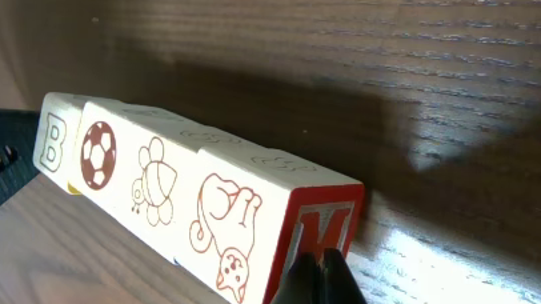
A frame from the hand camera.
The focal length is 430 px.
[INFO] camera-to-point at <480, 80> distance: 3.5 in
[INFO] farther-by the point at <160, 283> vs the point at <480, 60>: 4.0 in
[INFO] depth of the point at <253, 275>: 3.7 in
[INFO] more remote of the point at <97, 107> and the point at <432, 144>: the point at <97, 107>
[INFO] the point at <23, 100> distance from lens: 9.8 in
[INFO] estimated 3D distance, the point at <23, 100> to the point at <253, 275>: 8.4 in
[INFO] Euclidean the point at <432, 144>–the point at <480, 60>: 0.9 in
